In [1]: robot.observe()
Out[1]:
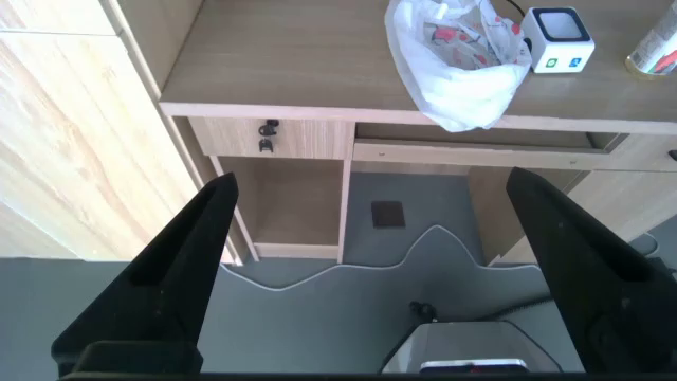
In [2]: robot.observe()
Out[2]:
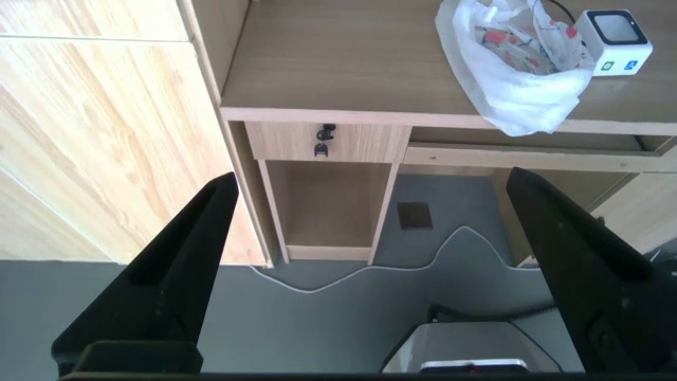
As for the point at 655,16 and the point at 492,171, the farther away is the point at 492,171.
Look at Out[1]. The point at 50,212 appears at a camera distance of 33.0 in.
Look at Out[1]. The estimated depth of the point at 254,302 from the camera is 42.8 in.
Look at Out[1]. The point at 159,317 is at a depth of 3.1 in.
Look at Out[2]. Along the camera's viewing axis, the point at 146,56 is 19.0 in out.
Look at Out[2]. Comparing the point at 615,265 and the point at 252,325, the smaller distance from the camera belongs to the point at 615,265.
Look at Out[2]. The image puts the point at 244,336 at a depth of 40.7 in.
